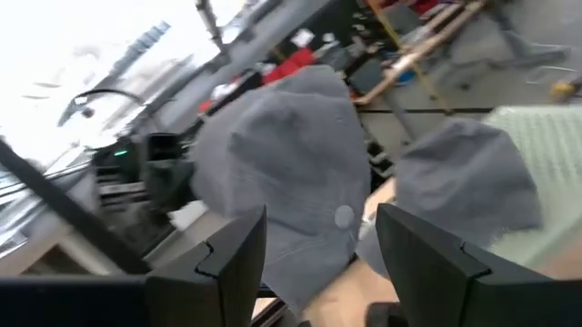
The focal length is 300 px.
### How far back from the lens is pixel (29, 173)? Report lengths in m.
about 0.551m

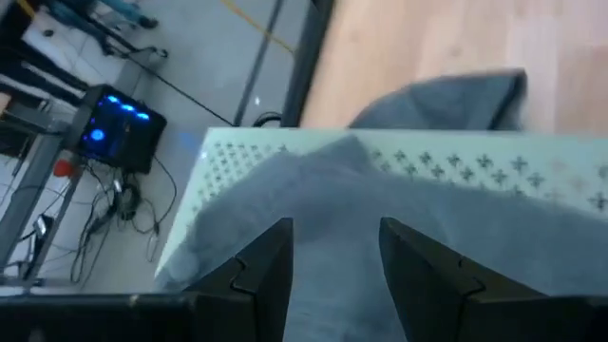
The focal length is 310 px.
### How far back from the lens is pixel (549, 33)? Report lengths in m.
about 0.321m

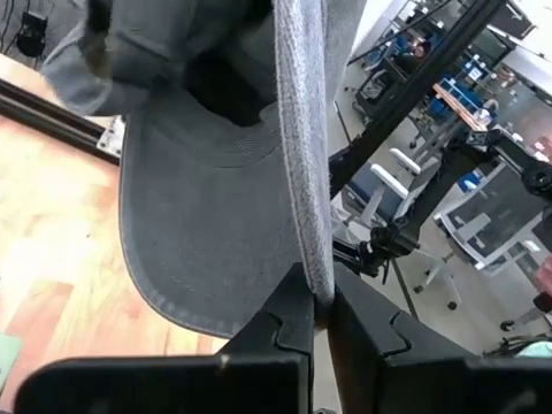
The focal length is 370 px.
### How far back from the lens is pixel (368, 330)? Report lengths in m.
about 0.066m

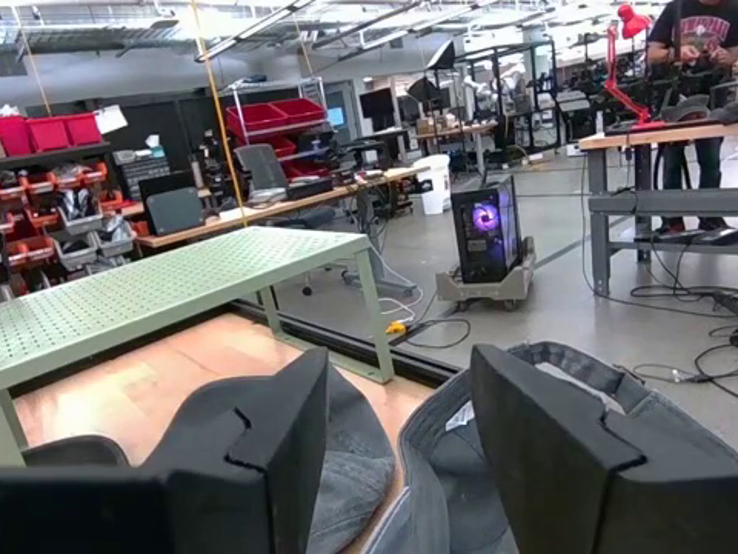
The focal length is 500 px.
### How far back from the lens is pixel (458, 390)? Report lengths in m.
about 0.319m

